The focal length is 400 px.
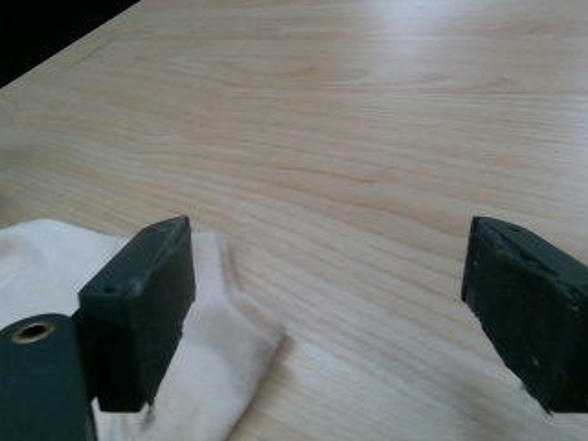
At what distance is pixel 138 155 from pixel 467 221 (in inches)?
8.24

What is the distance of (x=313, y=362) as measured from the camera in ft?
0.458

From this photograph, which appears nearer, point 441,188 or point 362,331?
point 362,331

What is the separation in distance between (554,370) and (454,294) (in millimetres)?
78

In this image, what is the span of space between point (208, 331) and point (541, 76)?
21.4 cm

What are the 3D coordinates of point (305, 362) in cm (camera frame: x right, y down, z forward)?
(0.4, 5.0, 14.0)

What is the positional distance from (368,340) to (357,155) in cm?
10.3

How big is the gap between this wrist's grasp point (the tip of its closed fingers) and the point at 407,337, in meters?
0.051

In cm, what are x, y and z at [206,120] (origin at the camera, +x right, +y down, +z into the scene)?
(-6.0, -6.9, 27.6)

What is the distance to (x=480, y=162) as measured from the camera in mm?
182

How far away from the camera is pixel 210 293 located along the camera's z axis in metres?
0.169

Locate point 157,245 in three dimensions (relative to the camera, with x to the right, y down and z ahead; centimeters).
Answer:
(-2.9, 0.5, 8.4)

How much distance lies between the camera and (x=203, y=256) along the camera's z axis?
0.186 meters

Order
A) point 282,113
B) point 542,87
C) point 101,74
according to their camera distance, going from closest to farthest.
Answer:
point 542,87
point 282,113
point 101,74

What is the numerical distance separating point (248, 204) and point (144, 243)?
120mm

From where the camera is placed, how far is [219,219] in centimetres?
20.3

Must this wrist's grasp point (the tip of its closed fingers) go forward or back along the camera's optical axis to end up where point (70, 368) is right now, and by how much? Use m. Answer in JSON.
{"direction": "back", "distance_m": 0.055}

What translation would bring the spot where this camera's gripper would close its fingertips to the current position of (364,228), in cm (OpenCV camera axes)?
(2.1, -0.3, 6.2)

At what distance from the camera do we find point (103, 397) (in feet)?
0.230

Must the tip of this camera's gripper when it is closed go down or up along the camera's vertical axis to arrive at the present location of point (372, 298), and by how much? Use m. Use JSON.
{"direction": "down", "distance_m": 0.023}

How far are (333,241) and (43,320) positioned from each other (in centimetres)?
12.2

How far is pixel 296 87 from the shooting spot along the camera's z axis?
0.900 feet

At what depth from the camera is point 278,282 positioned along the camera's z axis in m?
0.167

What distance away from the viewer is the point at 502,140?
7.41 inches

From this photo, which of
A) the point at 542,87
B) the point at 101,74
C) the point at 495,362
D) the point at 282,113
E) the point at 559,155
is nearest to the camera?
the point at 495,362

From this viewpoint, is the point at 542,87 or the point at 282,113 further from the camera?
the point at 282,113
